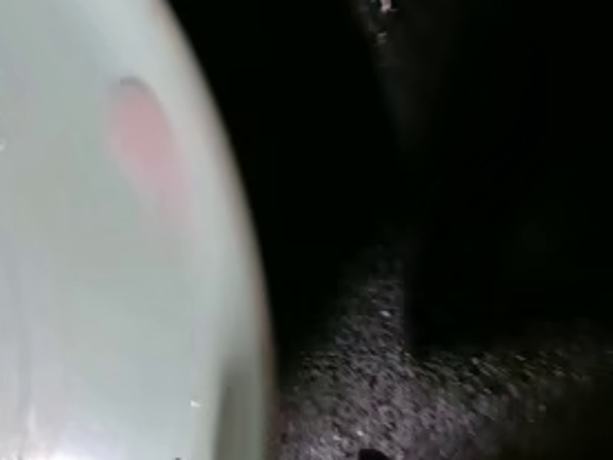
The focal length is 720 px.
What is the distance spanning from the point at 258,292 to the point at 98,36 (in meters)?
0.043

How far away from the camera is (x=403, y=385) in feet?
0.371

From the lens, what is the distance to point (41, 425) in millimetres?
119

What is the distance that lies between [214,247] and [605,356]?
0.058m

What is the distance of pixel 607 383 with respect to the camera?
107 mm

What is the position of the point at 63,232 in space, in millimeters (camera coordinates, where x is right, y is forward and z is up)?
(-37, 108, 0)

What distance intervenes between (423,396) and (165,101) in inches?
2.34

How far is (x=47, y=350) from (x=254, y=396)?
1.38 inches

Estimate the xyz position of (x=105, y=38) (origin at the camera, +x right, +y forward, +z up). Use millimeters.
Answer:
(-28, 98, 26)

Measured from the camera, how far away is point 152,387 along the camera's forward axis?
114mm

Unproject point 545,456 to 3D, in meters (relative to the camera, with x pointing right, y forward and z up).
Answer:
(0.036, 0.111, -0.034)

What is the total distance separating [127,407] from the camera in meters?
0.116

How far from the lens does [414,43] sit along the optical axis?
9.7 cm

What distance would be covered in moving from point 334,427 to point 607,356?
43mm

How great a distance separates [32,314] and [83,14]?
48 mm

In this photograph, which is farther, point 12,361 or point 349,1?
point 12,361

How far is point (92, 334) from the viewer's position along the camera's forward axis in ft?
0.371

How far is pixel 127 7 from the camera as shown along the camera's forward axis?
0.097 meters

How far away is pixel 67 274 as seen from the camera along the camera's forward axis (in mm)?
111
